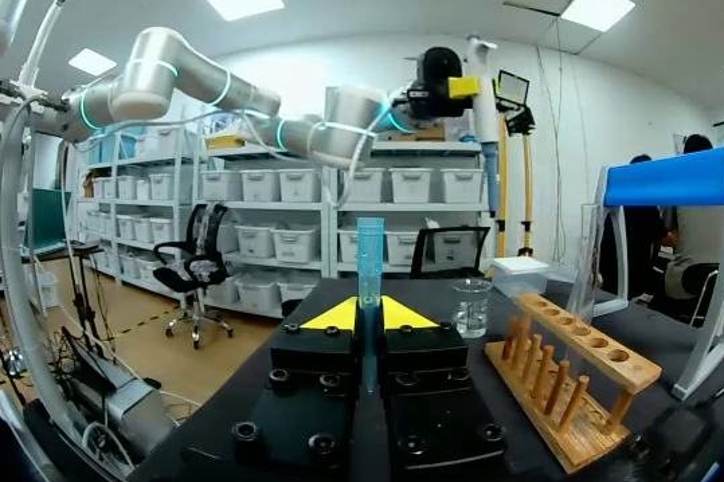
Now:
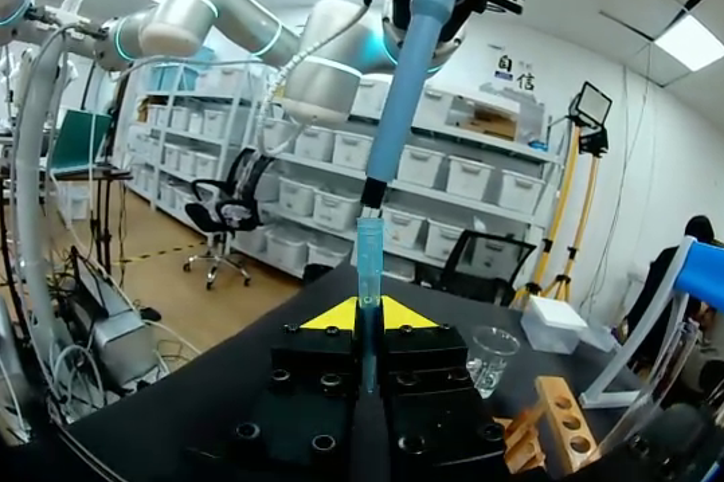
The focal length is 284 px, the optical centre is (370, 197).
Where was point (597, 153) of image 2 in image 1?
[525, 131]
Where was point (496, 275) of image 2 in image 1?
[461, 265]
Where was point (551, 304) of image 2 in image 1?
[513, 260]
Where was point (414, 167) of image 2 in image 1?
[359, 187]
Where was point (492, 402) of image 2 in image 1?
[485, 337]
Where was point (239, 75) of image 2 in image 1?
[176, 134]
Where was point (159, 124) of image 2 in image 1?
[106, 196]
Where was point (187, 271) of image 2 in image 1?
[170, 337]
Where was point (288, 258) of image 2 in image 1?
[262, 301]
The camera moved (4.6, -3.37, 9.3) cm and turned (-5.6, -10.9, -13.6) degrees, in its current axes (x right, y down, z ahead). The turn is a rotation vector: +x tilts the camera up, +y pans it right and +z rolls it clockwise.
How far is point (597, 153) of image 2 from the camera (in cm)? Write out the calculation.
Match in image 1: (525, 131)
Lens distortion: too large to triangulate
Estimated depth ~ 146.7 cm
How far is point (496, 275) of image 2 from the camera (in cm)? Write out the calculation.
Match in image 1: (461, 265)
Lens distortion: too large to triangulate
Estimated depth ~ 165.2 cm
